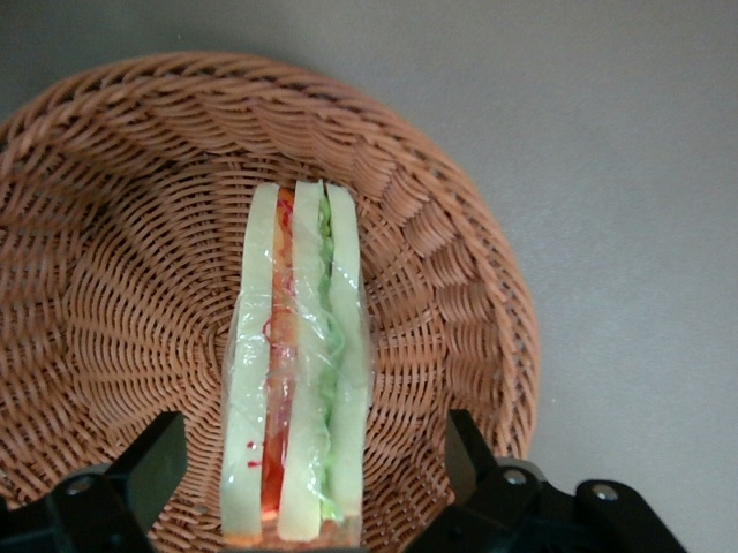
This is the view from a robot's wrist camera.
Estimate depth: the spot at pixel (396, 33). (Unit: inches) 8.7in
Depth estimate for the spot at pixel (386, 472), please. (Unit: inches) 10.3in
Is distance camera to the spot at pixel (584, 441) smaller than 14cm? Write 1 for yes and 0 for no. 0
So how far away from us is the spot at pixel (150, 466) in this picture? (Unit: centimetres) 12.3cm
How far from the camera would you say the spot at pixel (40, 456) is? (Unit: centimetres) 24.6cm
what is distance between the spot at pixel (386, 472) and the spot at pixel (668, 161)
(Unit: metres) 0.226m
